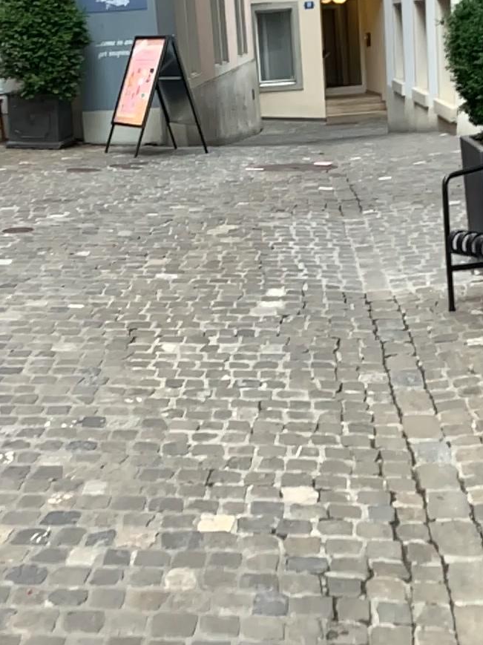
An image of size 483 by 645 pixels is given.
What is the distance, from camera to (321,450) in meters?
3.80

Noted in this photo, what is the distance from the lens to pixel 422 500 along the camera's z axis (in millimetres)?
3439

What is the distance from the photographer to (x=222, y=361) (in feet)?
15.1

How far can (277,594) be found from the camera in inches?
117

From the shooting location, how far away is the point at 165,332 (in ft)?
16.3

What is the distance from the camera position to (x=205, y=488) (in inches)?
139

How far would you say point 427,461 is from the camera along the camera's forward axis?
12.1 feet
